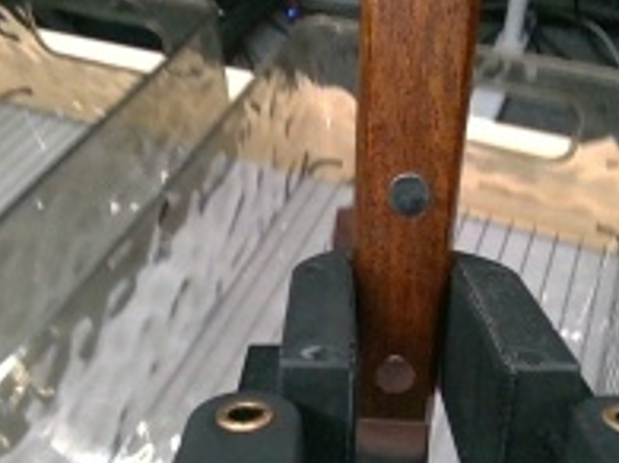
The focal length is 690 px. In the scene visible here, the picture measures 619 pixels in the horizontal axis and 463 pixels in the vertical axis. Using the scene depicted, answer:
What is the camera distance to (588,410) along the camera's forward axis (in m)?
0.067

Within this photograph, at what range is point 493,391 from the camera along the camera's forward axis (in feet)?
0.246

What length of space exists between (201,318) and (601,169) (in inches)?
6.85

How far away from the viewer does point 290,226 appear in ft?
1.023

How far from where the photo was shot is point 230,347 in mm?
268

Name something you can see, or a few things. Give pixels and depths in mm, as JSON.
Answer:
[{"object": "wooden-handled knife", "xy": [423, 115], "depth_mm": 83}]

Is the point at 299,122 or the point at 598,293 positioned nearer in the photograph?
the point at 598,293

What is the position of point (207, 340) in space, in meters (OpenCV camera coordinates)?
(-0.040, 0.043, 0.271)

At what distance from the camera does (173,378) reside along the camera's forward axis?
0.260 metres

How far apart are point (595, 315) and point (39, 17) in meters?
0.301

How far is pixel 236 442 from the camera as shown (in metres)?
0.062

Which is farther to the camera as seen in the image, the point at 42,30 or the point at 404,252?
the point at 42,30

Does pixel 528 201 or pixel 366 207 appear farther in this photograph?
pixel 528 201

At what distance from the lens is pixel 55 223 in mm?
239

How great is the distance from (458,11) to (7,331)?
0.201 meters

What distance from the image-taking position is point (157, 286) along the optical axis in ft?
0.773

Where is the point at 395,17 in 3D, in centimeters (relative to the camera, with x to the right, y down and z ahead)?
(1.0, -2.5, 8.0)
